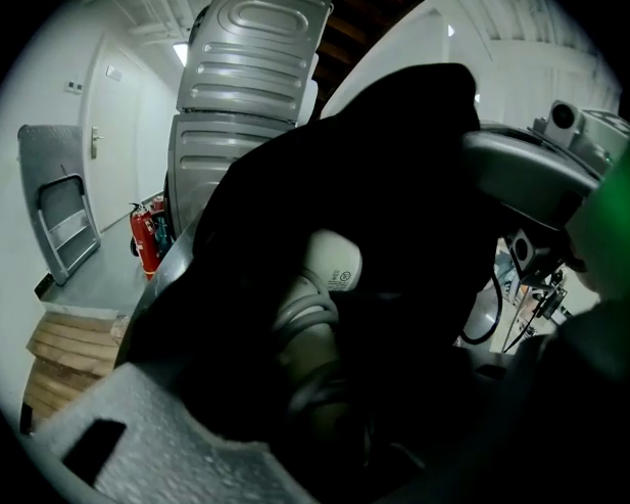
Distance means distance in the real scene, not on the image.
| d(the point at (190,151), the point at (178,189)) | 153 mm |
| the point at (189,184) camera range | 469 mm |
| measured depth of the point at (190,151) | 411 mm |
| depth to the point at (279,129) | 501 mm |
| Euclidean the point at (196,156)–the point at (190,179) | 89 mm |
